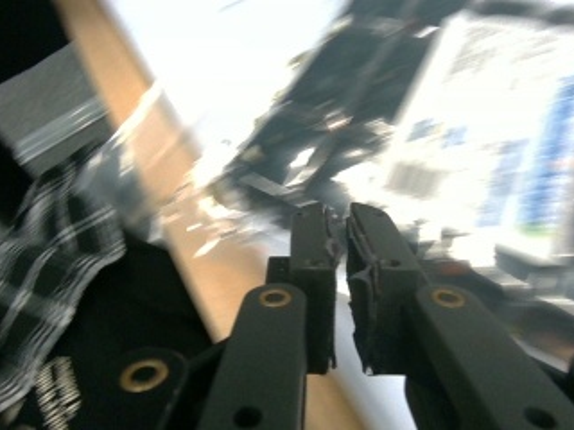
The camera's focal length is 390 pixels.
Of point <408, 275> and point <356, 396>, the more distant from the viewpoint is point <356, 396>.
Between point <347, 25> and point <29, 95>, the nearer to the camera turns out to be point <347, 25>.
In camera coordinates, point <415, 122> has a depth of 15.8 cm.
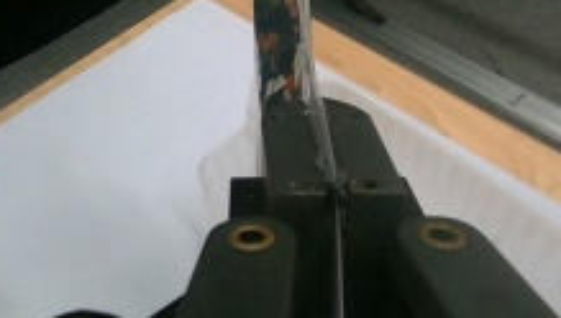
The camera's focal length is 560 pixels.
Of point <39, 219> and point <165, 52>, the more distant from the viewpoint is point <165, 52>.
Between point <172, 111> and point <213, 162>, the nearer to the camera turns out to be point <213, 162>.
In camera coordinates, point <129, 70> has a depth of 58.3 cm.
